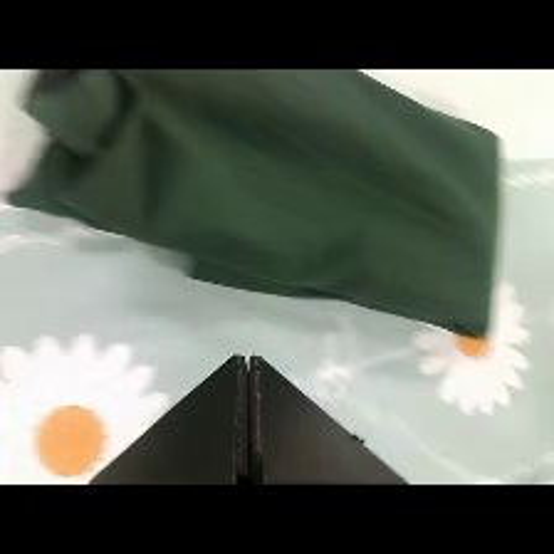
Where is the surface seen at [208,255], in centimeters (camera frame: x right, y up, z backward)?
(-2.9, 1.8, -34.6)

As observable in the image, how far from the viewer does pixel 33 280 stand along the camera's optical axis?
335mm

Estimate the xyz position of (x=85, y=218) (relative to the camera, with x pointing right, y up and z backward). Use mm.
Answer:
(-99, 39, -341)

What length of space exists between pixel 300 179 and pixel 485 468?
275 mm

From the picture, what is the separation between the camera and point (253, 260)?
0.357 metres

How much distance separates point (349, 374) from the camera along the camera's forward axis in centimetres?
42.0

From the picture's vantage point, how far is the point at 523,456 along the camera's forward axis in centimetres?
48.8

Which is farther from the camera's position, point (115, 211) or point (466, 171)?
point (466, 171)

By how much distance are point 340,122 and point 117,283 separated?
0.178 metres

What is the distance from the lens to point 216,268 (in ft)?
1.184

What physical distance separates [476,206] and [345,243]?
0.386 feet

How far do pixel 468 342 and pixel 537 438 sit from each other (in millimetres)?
109

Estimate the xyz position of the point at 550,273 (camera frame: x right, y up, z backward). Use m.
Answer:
(0.260, 0.012, -0.529)

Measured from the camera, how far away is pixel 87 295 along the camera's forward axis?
347 mm

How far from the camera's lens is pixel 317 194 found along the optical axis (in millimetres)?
388

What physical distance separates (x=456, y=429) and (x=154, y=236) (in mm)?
285

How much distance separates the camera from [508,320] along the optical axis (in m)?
0.499

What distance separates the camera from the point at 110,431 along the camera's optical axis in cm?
34.3

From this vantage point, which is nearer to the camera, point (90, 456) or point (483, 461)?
point (90, 456)

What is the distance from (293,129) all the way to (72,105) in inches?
5.73

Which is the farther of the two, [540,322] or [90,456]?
[540,322]
